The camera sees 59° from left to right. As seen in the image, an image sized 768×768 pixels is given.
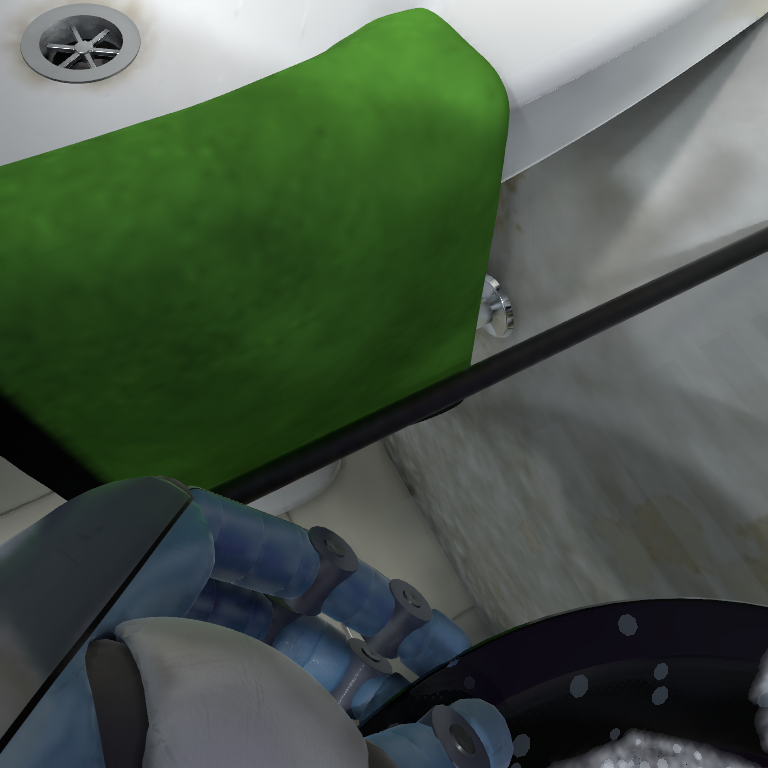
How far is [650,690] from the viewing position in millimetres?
151

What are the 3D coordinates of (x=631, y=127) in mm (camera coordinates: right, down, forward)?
(118, -122, 321)

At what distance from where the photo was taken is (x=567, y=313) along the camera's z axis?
0.43 meters

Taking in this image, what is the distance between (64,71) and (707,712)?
0.38 metres

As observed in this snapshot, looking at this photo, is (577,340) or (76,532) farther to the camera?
(577,340)

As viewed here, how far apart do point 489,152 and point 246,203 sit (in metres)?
0.06

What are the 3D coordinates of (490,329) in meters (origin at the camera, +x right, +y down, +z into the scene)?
(0.082, -0.042, 0.521)

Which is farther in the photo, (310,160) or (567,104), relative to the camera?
(567,104)

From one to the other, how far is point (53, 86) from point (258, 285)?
276 mm

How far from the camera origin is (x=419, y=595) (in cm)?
15.1

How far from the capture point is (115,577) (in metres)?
0.09

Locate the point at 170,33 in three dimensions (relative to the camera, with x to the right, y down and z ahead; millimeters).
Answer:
(-110, -181, 348)

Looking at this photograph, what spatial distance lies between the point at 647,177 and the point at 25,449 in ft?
0.97

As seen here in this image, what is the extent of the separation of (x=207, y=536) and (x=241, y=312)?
0.05 m

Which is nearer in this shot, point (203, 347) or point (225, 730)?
point (225, 730)

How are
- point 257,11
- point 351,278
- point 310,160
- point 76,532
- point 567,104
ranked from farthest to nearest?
point 257,11 → point 567,104 → point 351,278 → point 310,160 → point 76,532

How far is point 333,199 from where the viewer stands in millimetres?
138

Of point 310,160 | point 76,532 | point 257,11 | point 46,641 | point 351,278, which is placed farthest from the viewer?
point 257,11

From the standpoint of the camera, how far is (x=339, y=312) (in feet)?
0.54

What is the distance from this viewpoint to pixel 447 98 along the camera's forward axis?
5.72 inches

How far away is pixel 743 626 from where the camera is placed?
153mm

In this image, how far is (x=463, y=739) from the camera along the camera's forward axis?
0.381 ft

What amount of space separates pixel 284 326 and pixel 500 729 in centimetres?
9.5
